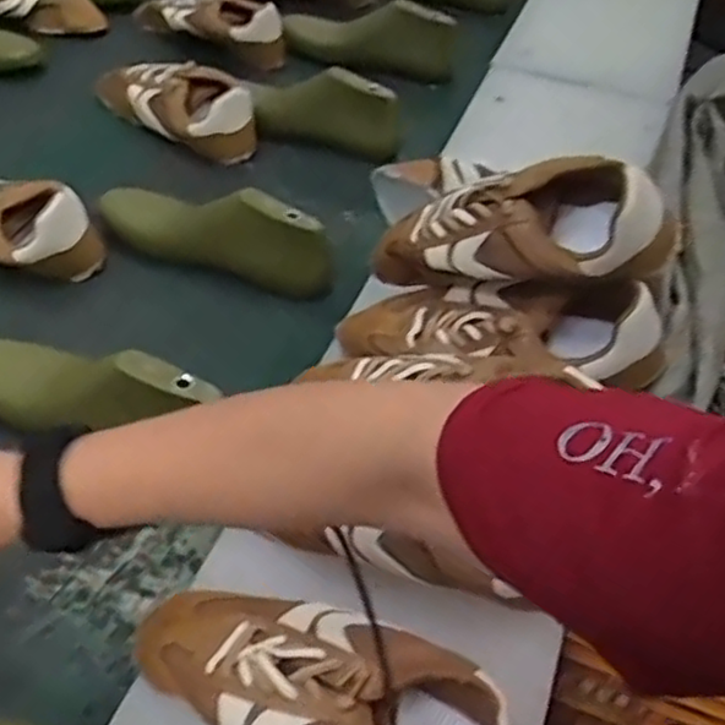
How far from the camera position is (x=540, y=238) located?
597mm

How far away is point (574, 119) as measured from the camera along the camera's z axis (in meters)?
1.091

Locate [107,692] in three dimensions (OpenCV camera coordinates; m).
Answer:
(-0.175, 0.226, 0.570)

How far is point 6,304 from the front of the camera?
83.5 cm

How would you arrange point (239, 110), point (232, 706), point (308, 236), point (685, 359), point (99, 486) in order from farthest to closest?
point (239, 110), point (308, 236), point (685, 359), point (232, 706), point (99, 486)

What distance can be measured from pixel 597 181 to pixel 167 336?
0.446 meters

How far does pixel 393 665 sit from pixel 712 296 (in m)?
0.419

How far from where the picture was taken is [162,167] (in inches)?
38.39

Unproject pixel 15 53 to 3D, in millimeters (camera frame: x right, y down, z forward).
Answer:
(-461, -410, 1123)

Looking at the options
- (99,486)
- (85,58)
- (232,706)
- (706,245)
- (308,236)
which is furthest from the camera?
(85,58)

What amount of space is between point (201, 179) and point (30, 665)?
57.4 cm

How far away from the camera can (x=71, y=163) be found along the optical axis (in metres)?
1.081

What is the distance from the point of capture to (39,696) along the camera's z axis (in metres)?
0.567

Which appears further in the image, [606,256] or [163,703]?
[606,256]

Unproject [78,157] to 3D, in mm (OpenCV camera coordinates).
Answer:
(-361, -261, 1076)

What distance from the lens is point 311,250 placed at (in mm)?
806

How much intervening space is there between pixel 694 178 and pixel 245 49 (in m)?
0.641

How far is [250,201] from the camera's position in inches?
31.14

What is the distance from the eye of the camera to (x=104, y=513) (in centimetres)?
38.4

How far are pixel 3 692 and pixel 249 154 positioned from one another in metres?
0.652

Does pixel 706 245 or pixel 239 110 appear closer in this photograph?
pixel 706 245

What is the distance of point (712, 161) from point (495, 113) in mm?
379

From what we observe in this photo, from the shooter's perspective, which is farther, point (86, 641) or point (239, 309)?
point (239, 309)
